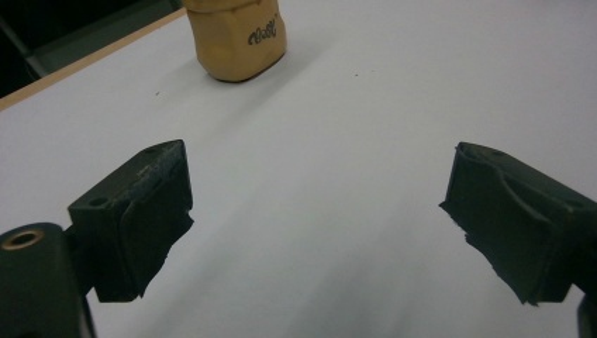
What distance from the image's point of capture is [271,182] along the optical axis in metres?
0.18

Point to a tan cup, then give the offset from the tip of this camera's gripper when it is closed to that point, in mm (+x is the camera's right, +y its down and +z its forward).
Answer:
(240, 38), offset (-51, -99, 135)

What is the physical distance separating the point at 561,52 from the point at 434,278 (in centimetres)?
21.8

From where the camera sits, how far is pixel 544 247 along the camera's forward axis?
6.4cm

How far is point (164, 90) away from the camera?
0.930 ft

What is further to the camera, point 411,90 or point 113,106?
point 113,106

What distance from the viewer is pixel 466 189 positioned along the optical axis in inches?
3.44

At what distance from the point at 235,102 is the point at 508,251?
217 mm

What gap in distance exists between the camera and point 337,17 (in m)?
0.34

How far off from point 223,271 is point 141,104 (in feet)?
0.64

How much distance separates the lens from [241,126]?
8.93 inches

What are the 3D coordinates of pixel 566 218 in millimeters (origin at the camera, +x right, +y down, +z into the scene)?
(54, 10, 61)

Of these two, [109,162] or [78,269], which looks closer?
[78,269]

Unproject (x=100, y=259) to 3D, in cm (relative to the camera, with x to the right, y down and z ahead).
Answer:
(-4.4, 2.0, 6.7)

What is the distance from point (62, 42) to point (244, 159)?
1647mm

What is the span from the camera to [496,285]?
125mm

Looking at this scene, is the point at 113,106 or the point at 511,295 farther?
the point at 113,106

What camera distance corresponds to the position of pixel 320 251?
0.486 feet
